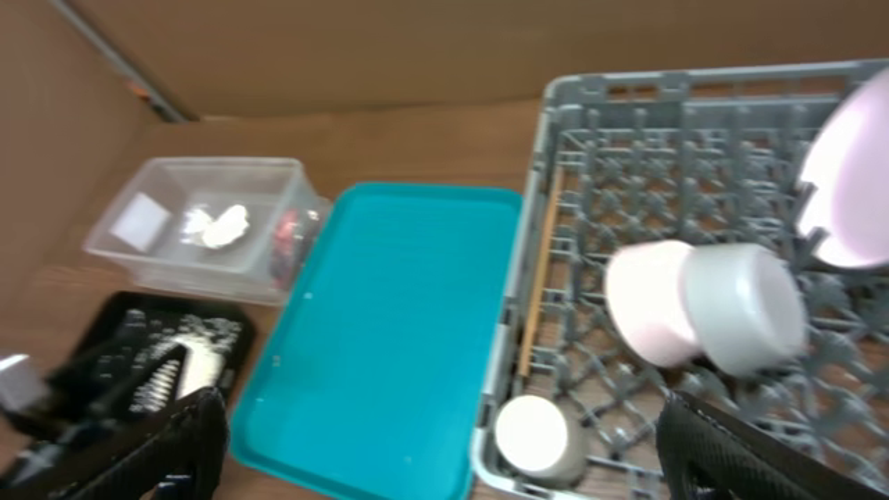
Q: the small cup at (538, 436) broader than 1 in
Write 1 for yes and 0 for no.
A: 1
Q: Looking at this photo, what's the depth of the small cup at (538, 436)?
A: Estimated at 0.349 m.
